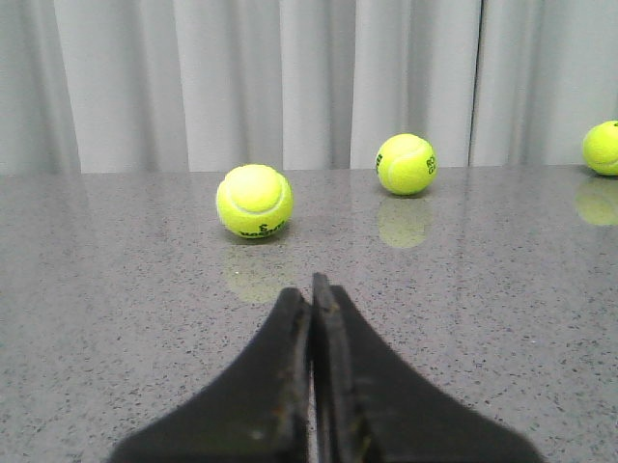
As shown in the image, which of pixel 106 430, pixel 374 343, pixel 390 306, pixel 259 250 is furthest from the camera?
pixel 259 250

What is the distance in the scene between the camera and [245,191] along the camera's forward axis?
42.1cm

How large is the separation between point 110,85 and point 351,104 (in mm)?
333

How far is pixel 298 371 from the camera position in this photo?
0.082 m

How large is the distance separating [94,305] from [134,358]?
0.085m

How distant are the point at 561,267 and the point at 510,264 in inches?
1.41

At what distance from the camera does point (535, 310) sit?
0.311 metres

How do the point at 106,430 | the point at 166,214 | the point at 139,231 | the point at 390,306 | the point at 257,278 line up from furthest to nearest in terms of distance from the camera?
1. the point at 166,214
2. the point at 139,231
3. the point at 257,278
4. the point at 390,306
5. the point at 106,430

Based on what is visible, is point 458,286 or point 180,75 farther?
point 180,75

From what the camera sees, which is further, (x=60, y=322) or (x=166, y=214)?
(x=166, y=214)

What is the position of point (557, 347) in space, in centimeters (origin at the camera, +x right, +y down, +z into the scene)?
(14.2, 7.9, 27.3)

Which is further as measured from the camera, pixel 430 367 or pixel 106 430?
pixel 430 367

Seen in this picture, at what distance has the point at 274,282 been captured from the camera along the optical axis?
1.209 ft

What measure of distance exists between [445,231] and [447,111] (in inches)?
10.41

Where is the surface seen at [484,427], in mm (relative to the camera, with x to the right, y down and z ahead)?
(22, 28, 61)

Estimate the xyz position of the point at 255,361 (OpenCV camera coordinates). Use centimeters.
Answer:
(-0.9, 2.6, 8.3)

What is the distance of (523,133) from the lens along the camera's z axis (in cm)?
67.1

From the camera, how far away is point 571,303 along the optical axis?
316 mm

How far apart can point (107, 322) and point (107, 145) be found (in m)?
0.425

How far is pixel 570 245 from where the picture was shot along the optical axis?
40.0 centimetres

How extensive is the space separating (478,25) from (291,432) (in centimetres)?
64.8

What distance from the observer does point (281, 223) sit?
442 mm

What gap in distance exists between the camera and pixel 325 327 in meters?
0.099
